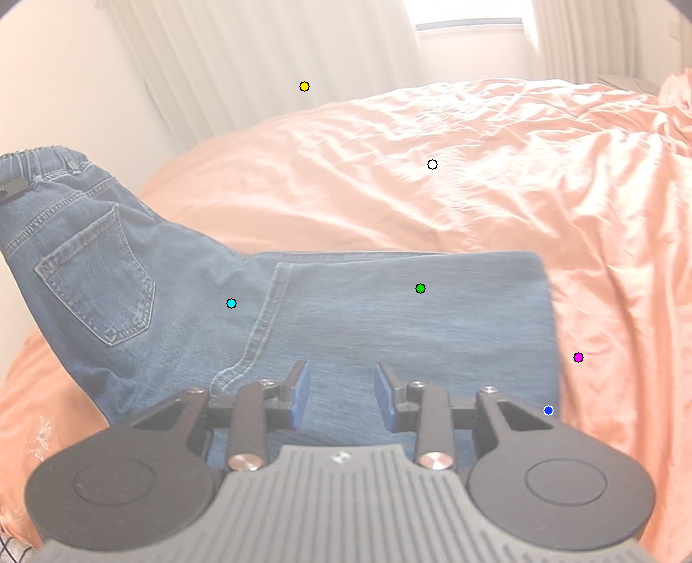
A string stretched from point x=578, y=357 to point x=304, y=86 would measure 154.7 centimeters.
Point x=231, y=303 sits 32.9 centimeters from the camera.
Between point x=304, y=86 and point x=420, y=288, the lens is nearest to point x=420, y=288.
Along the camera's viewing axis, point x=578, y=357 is 19.5 centimeters out.
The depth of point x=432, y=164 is 43.1 centimeters.
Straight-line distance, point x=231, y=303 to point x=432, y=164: 33.4 centimeters.
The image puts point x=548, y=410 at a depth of 17.1 centimeters.
